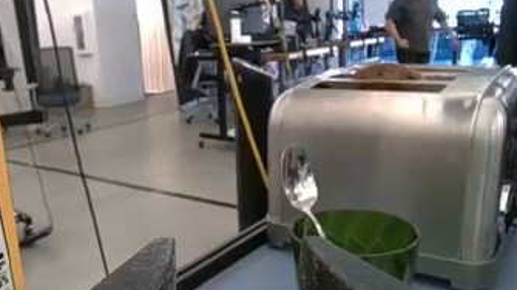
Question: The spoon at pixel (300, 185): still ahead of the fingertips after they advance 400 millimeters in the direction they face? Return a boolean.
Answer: false

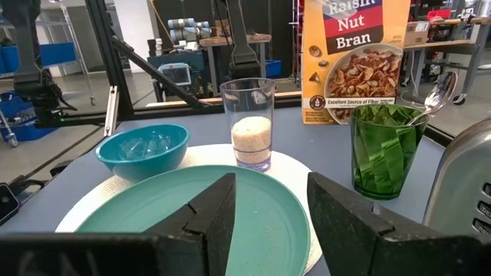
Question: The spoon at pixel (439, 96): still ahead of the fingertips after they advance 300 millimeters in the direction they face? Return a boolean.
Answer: false

